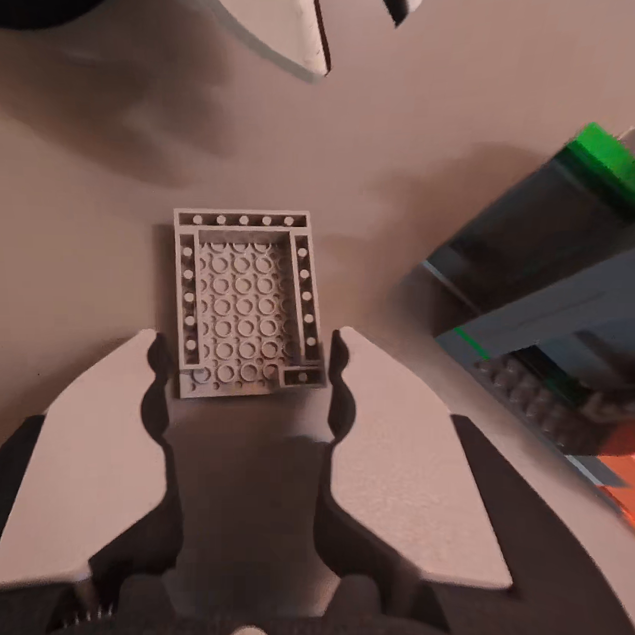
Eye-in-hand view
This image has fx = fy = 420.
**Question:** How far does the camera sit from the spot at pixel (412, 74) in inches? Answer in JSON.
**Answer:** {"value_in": 8.3}

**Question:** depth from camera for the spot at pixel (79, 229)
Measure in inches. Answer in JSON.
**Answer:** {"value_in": 5.6}

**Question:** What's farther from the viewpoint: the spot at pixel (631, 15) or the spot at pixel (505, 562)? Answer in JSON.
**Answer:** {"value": "spot at pixel (631, 15)"}

